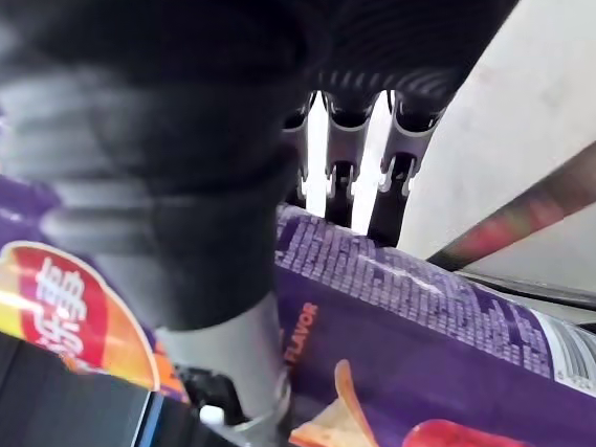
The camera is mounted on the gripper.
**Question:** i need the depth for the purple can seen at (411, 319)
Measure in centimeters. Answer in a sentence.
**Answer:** Measured from the camera, the purple can seen at (411, 319) is 9.8 centimetres away.

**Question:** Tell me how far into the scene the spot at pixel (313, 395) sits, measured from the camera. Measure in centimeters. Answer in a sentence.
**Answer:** By my estimate, the spot at pixel (313, 395) is 9.0 centimetres from the camera.

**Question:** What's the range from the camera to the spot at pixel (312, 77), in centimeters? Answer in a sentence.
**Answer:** From the lens, the spot at pixel (312, 77) is about 6.2 centimetres away.

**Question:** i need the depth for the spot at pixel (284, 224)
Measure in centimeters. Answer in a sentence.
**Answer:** The depth at the spot at pixel (284, 224) is 10.8 centimetres.

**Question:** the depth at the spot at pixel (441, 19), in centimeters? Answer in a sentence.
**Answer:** Seen from the camera, the spot at pixel (441, 19) lies at a depth of 6.5 centimetres.

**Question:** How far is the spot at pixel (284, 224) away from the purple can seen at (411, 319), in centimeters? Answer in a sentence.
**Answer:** In the real scene, the spot at pixel (284, 224) and the purple can seen at (411, 319) are separated by 5.1 centimetres, point to point.

